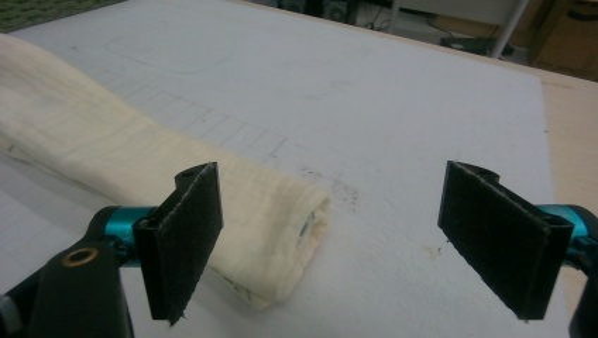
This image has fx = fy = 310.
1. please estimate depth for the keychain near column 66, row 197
This image doesn't seem to have a keychain in it.
2. What is the depth value of the mat near column 394, row 99?
12.0 inches
3. Please report the distance between the lens and pixel column 121, row 88.
11.6 inches
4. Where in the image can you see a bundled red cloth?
I can't answer that: there isn't a bundled red cloth in the photo.
